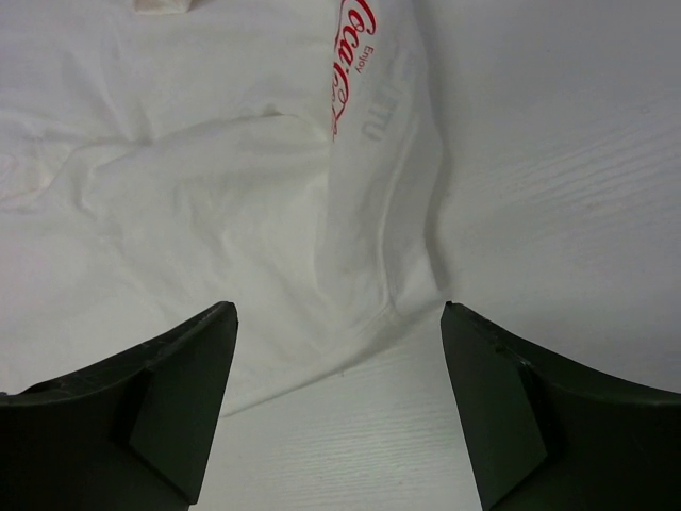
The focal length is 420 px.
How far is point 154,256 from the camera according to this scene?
28.6 cm

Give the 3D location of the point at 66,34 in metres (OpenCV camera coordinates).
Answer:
(-0.201, -0.163, 0.308)

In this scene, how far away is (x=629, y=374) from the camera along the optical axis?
0.193m

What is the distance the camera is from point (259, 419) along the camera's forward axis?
0.264 m

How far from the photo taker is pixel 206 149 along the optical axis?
267 millimetres

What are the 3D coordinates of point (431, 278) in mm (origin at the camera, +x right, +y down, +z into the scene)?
(50, 13, 221)

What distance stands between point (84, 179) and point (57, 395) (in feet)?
0.933

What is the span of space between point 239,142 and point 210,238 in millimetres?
64

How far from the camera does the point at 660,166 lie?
185 mm

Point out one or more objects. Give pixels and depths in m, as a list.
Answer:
- t-shirt [213,192]: 0.267 m

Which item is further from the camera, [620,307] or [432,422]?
[432,422]

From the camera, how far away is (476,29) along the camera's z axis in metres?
0.209

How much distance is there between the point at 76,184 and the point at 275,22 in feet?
0.620

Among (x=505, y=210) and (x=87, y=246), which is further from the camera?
(x=87, y=246)

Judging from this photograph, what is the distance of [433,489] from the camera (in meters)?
0.227

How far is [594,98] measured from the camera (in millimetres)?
193

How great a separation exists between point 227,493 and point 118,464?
0.786ft

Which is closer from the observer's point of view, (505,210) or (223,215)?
(505,210)
